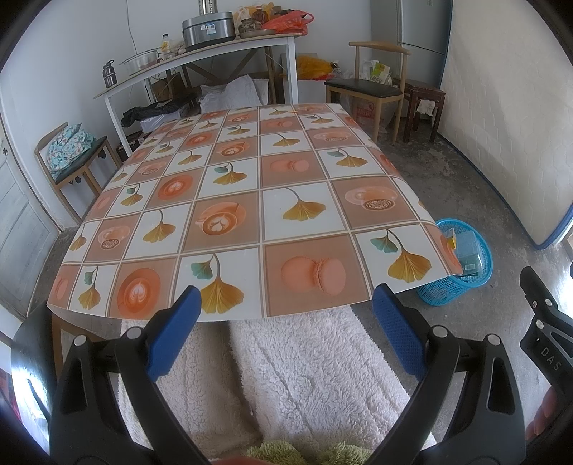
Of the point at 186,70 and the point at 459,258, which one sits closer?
the point at 459,258

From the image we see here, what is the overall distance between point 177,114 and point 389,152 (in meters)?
1.354

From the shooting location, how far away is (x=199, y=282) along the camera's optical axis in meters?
0.204

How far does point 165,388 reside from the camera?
145mm

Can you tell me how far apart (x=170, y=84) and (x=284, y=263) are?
195.1 cm

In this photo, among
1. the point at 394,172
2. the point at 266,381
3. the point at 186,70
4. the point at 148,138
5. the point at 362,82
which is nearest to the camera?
the point at 266,381

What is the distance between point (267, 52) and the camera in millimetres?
1271

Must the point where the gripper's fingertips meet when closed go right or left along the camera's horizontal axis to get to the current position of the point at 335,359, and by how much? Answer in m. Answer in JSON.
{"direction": "right", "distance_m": 0.041}

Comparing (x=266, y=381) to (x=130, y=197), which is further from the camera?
(x=130, y=197)

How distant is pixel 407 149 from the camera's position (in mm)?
1278

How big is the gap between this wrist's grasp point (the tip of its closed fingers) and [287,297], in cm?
6.4

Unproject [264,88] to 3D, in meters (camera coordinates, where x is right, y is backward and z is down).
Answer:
(-0.179, -1.381, -1.020)

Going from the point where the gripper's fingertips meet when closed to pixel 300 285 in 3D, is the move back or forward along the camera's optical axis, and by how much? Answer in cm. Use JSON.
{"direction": "forward", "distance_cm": 6.5}

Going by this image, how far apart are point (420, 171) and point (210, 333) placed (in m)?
1.317

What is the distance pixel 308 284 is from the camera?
7.70 inches

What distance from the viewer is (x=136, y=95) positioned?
1468mm

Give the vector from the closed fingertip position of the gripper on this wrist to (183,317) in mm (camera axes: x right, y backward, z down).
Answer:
(-45, 49, 4)

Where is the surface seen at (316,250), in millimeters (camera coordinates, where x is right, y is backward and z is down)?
(28, -220, 23)

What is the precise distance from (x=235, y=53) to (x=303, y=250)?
2266mm

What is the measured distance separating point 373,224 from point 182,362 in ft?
0.835

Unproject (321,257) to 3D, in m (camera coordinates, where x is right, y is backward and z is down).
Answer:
(0.033, -0.214, 0.029)

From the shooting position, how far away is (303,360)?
0.548ft

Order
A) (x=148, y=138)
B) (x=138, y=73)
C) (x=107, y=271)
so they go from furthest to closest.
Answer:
(x=138, y=73), (x=148, y=138), (x=107, y=271)

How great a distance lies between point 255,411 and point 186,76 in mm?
2456

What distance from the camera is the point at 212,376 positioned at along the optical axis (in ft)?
0.593

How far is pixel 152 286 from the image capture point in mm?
200
